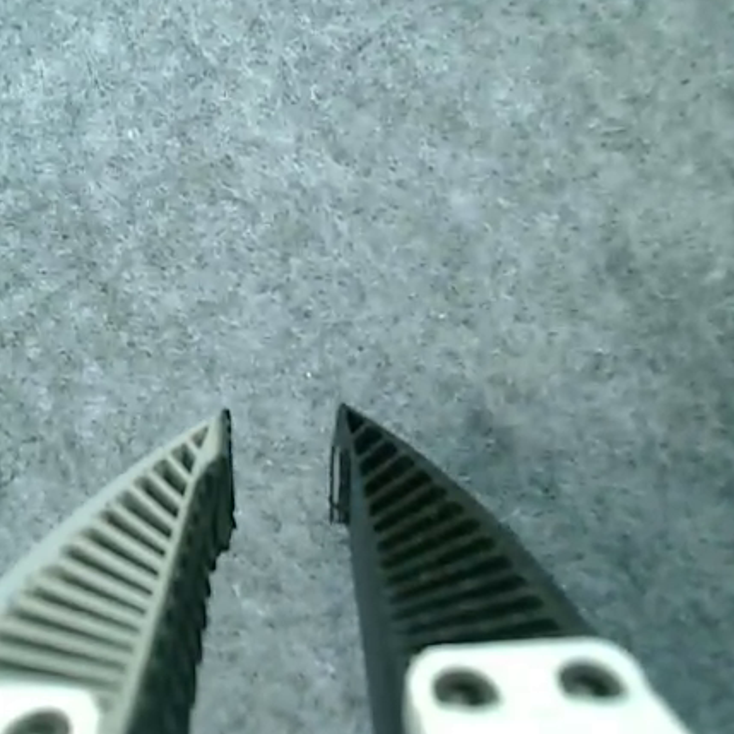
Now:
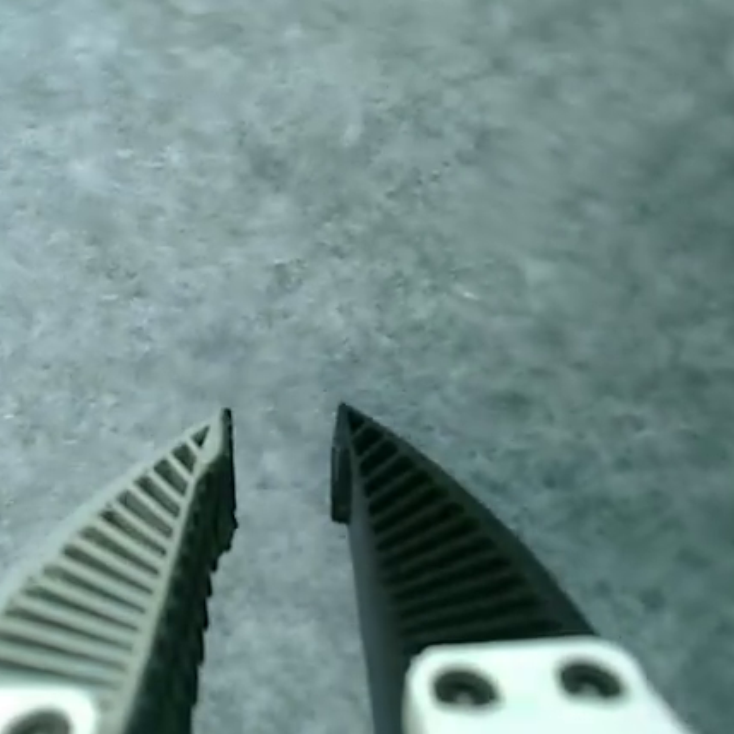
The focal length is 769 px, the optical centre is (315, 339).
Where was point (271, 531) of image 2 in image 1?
hidden
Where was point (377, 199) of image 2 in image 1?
[707, 332]
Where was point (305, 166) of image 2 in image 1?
[656, 277]
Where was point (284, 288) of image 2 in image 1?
[595, 370]
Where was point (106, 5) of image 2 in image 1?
[542, 71]
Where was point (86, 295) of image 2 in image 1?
[420, 300]
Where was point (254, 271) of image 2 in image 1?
[574, 344]
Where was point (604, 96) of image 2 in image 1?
out of view
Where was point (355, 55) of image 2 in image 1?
out of view
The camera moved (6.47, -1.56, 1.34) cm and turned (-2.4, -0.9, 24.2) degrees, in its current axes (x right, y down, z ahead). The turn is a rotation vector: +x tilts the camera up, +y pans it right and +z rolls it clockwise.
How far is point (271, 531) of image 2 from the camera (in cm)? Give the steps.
Same point in image 1: hidden, so can't triangulate
Depth by eye ≈ 15.1 cm
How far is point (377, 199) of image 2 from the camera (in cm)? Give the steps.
Same point in image 1: (707, 332)
Lens distortion: small
Without the rotation = (707, 332) rotated by (2.4, 0.9, -24.2) degrees = (680, 136)
Disparity in x = 680 - 377 = 303 px
Pixels from centre = 680 - 315 = 365 px
Depth = (focal length × move right - pixels from centre × move ahead) / disparity = (769 × 6.47 - 365 × 1.34) / 303 = (4975.43 - 489.1) / 303 = 4486.33 / 303 = 14.8 cm
